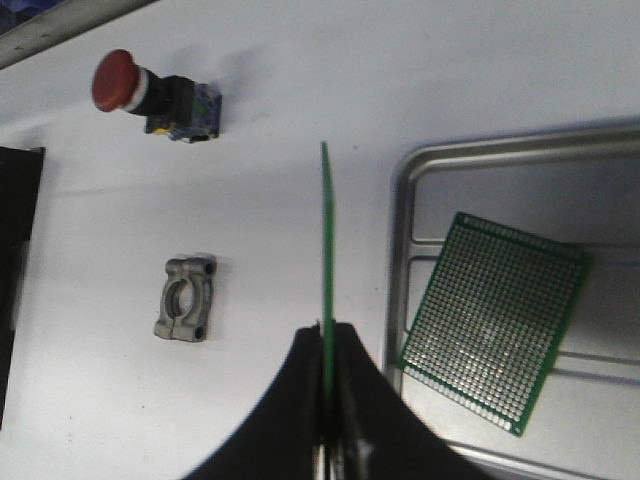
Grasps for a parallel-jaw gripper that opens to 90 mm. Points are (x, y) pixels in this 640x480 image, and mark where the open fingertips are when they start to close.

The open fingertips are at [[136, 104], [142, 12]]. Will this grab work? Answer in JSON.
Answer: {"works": false, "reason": "finger_hits_object"}

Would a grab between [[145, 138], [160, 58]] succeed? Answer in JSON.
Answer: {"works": true}

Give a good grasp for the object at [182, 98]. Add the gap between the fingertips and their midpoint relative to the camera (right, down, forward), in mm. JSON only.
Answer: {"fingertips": [[136, 142], [170, 53]], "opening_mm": 60, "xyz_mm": [-104, -82, 314]}

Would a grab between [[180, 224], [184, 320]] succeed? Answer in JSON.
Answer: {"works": false, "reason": "finger_hits_object"}

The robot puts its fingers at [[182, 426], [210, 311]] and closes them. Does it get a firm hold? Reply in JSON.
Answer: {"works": false, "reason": "finger_hits_object"}

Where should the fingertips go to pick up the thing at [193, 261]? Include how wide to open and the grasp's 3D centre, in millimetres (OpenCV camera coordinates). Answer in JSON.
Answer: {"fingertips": [[176, 353], [206, 245]], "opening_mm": 73, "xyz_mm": [-82, 47, 325]}

